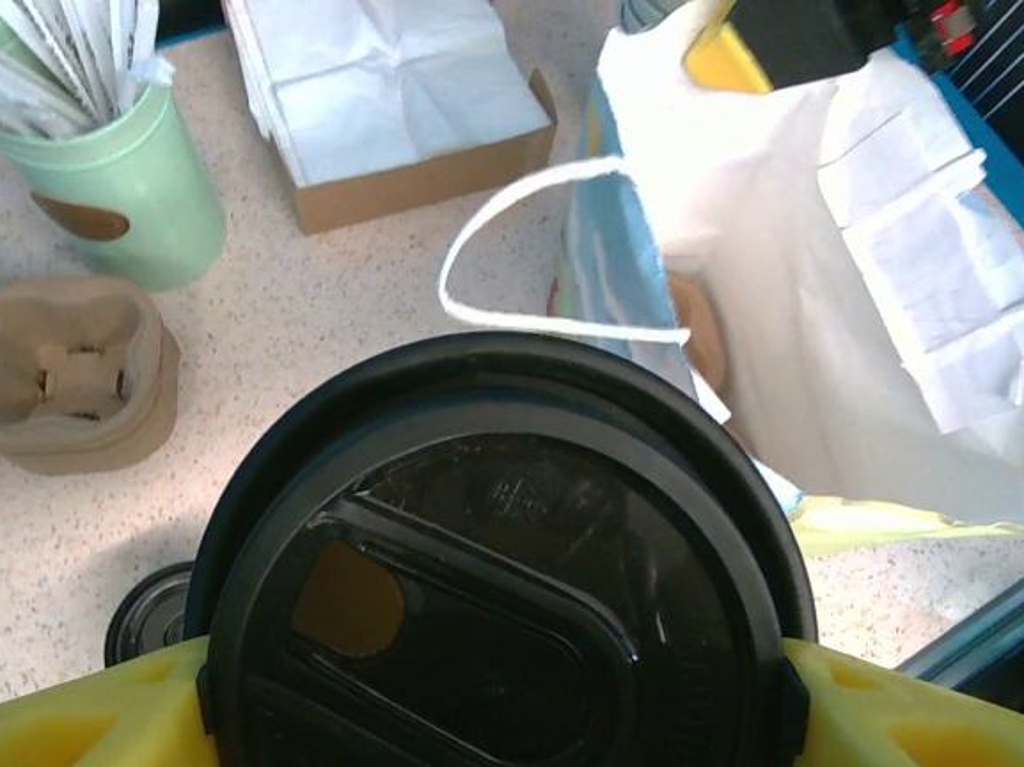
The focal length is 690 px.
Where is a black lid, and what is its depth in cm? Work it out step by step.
Location: (499, 563)
Edge pixels: (190, 592), (808, 592)
Span in the image = 808 − 190 = 618 px
True span ≈ 8.2 cm
Distance = focal length × true span / span in the image = 690 × 8.2 / 618 = 9.2 cm
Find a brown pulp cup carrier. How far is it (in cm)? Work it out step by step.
Location: (54, 373)
Edge pixels: (44, 280), (53, 475)
Span in the image = √((53 − 44)² + (475 − 280)²) = 195 px
True span ≈ 11.5 cm
Distance = focal length × true span / span in the image = 690 × 11.5 / 195 = 40.7 cm
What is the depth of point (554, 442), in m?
0.082
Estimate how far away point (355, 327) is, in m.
0.513
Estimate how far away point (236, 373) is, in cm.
49.2
